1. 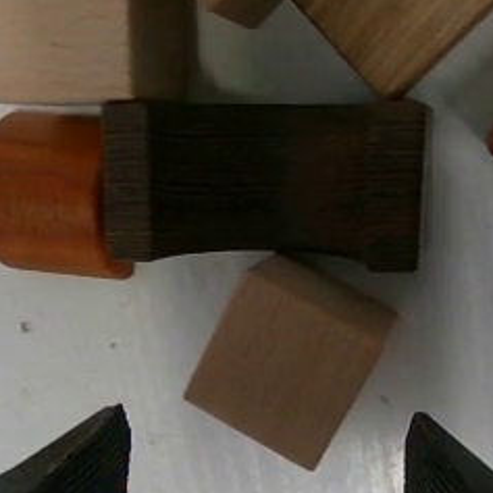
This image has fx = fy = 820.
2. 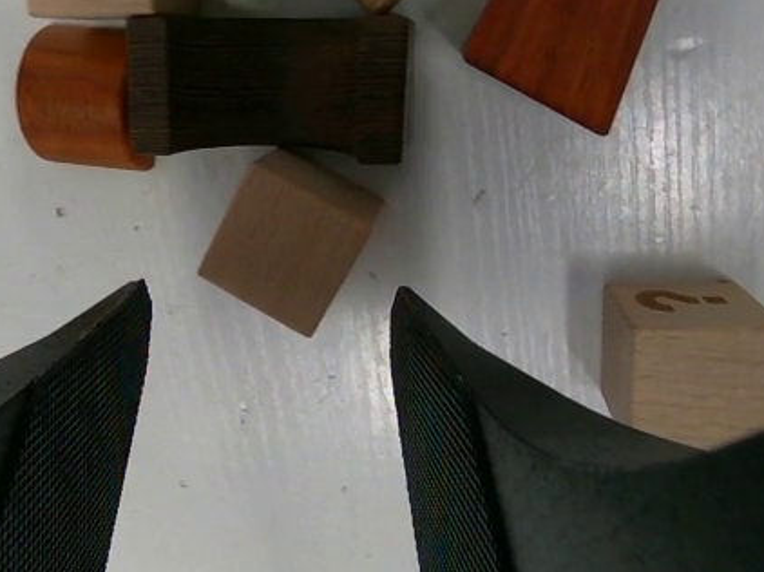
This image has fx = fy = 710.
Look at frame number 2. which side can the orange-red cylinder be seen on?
left
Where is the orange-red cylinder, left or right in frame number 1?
left
